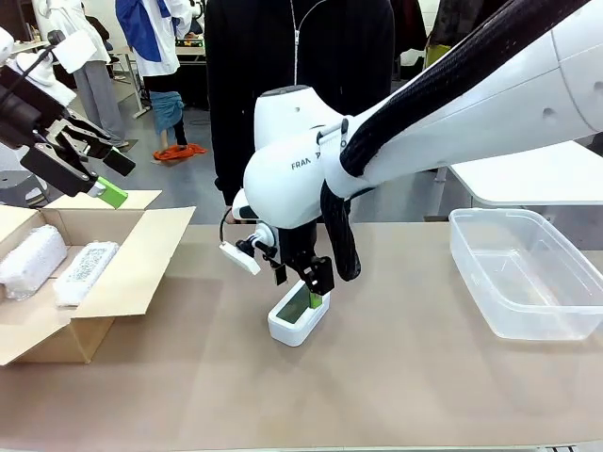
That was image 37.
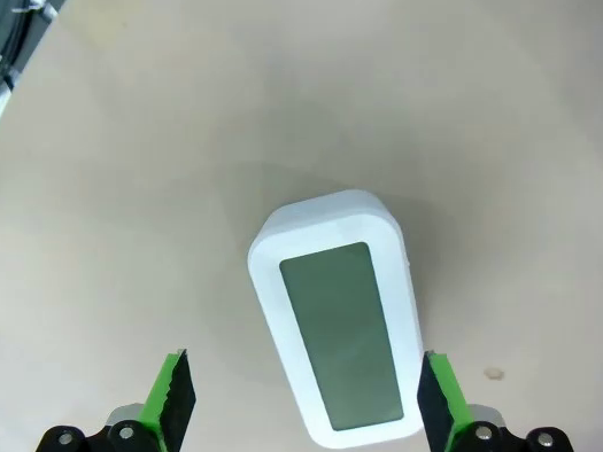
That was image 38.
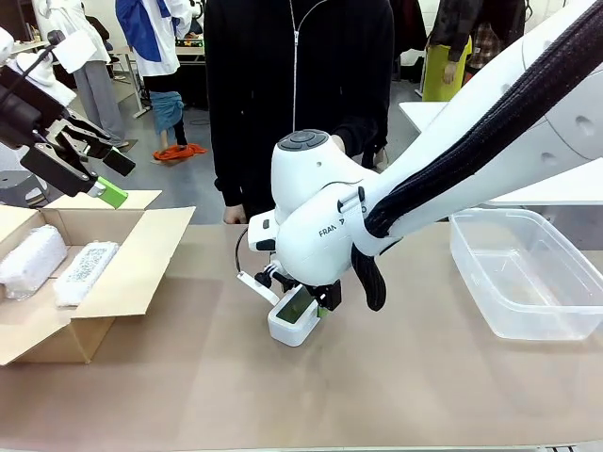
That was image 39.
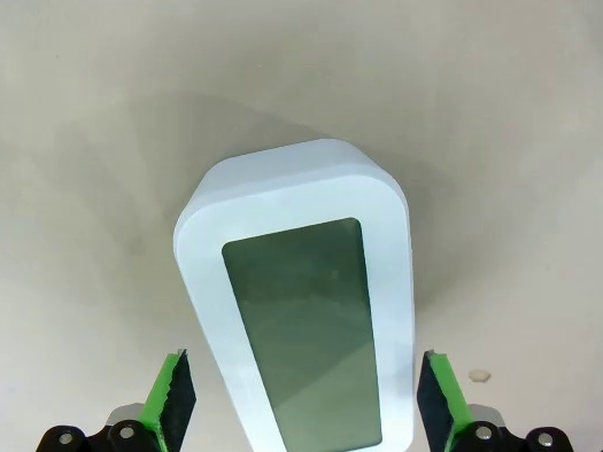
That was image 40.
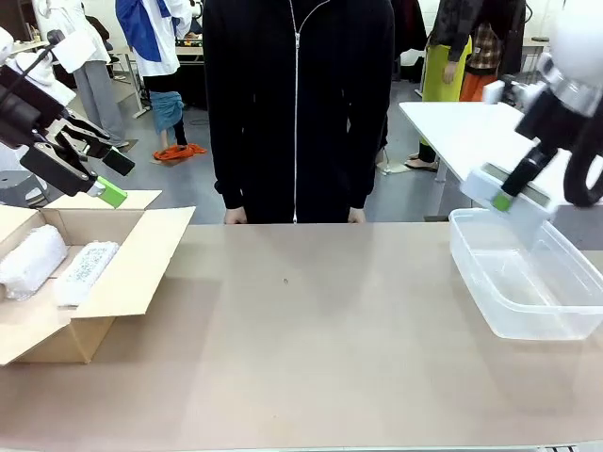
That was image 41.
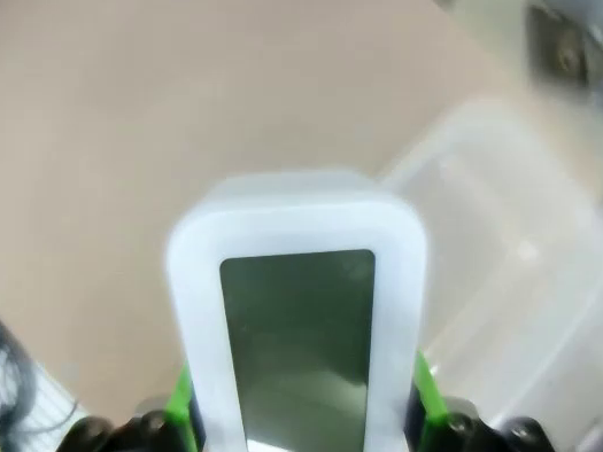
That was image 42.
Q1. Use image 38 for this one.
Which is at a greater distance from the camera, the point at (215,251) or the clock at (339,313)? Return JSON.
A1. {"estimate": "point at (215,251)"}

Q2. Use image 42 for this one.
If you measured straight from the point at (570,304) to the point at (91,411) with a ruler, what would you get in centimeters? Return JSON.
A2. {"estimate_cm": 55.7}

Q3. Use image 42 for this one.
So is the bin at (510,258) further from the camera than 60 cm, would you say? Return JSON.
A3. {"estimate": false}

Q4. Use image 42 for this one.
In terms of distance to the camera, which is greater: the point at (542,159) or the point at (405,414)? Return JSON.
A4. {"estimate": "point at (542,159)"}

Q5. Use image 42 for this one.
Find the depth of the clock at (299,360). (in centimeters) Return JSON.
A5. {"estimate_cm": 10.6}

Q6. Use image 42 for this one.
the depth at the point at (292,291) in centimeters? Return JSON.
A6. {"estimate_cm": 9.9}

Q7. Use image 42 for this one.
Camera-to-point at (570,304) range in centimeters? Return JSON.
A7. {"estimate_cm": 40.4}

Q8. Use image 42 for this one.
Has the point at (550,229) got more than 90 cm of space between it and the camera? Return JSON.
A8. {"estimate": false}

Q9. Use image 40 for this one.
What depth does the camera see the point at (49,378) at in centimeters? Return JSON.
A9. {"estimate_cm": 19.2}

